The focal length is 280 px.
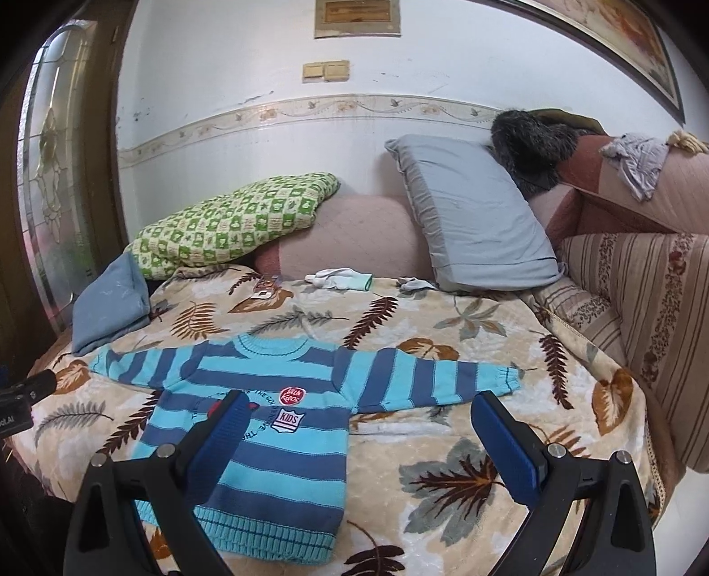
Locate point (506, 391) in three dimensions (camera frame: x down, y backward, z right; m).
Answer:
(0.159, -0.362, 0.239)

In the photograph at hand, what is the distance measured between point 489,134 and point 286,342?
3.322ft

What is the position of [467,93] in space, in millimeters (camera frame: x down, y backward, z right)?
(-752, -793, 419)

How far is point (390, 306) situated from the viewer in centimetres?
63.8

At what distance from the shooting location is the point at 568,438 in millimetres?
265

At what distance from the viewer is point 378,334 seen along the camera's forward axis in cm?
54.1

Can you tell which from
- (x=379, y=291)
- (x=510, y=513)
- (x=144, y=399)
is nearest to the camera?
(x=510, y=513)

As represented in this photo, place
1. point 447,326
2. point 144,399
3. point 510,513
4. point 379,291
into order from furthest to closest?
point 379,291 → point 447,326 → point 144,399 → point 510,513

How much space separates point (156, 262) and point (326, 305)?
21.15 inches

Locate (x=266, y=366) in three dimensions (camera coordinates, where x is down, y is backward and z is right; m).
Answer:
(0.132, -0.439, -0.150)

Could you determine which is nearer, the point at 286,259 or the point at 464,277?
the point at 464,277

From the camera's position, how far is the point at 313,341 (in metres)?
0.495

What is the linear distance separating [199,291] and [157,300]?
136 millimetres

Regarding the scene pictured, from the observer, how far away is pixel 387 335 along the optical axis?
534mm

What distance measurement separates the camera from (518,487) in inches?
2.23

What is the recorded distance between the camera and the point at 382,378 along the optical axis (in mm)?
408

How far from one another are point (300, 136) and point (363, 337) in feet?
2.659

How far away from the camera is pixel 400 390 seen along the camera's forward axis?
15.40 inches

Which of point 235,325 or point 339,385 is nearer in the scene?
point 339,385

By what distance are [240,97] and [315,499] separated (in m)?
1.259

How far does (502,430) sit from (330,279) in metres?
0.678

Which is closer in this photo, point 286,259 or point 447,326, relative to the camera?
point 447,326

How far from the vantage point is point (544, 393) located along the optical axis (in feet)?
1.176
